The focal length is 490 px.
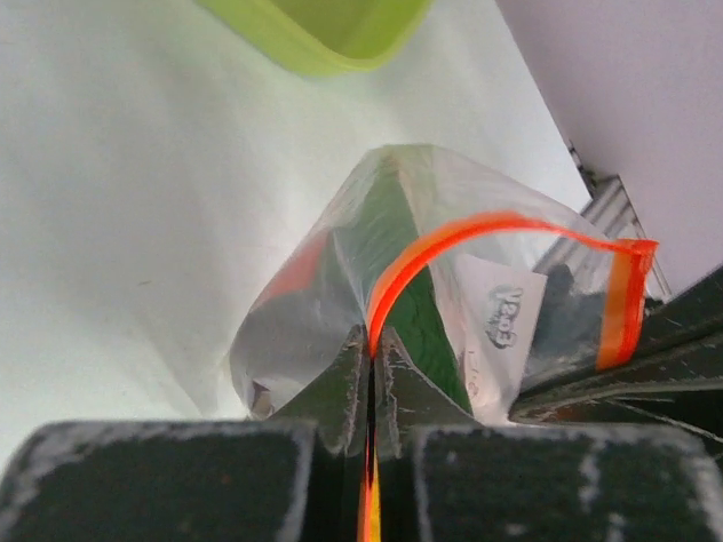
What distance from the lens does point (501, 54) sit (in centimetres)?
62.1

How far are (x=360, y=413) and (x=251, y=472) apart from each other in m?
0.054

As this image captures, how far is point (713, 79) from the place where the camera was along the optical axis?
581 mm

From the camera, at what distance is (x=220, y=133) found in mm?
409

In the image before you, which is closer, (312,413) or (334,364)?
(312,413)

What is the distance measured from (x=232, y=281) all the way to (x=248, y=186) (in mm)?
81

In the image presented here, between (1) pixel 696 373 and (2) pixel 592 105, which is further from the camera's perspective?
(2) pixel 592 105

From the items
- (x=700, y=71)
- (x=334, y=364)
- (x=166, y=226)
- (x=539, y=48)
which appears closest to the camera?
(x=334, y=364)

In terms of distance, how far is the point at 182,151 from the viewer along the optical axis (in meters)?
0.391

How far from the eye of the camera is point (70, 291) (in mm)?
340

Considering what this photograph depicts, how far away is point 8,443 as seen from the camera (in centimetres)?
31.3

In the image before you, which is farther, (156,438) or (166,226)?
(166,226)

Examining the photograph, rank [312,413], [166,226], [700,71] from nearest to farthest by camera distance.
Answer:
1. [312,413]
2. [166,226]
3. [700,71]

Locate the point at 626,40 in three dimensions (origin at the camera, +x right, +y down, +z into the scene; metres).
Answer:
(0.343, -0.299, 0.622)

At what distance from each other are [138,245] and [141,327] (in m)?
0.060

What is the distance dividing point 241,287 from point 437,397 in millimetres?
333

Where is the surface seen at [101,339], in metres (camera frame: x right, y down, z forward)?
(-0.181, 0.047, 0.347)

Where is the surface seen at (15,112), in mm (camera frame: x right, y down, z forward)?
(-230, -106, 334)

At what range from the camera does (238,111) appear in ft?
1.377

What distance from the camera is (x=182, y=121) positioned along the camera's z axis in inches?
15.49

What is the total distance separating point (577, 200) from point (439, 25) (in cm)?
30.5

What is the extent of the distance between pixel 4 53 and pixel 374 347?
359 millimetres

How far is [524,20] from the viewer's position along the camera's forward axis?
2.277ft
